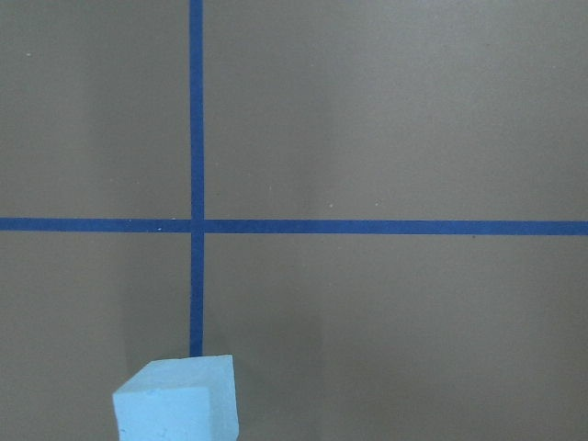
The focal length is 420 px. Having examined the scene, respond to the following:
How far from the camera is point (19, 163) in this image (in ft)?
1.06

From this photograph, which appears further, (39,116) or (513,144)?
(39,116)

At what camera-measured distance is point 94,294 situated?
0.32 m

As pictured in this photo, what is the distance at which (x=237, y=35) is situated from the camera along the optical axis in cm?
31.0

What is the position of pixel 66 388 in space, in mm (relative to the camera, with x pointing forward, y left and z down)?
(325, 175, 130)

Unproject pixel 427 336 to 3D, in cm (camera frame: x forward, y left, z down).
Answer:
(30.5, -9.6, 8.5)

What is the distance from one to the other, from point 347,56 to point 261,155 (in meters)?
0.09

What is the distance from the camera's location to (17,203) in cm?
32.5

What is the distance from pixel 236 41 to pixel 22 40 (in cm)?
16.6

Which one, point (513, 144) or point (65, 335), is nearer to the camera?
point (513, 144)

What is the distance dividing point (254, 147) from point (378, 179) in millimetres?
93

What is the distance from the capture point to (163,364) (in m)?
0.30

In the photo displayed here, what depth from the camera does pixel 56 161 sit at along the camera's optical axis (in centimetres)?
32.2

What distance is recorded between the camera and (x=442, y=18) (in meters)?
0.30

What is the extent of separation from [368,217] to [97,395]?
24.6cm

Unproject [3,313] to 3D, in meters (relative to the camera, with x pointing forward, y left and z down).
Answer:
(0.327, 0.226, 0.074)

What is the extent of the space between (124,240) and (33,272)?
0.252 feet

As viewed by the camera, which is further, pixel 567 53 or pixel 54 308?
pixel 54 308

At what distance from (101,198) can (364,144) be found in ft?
0.66

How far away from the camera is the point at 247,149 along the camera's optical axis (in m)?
0.31

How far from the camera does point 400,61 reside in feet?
0.99
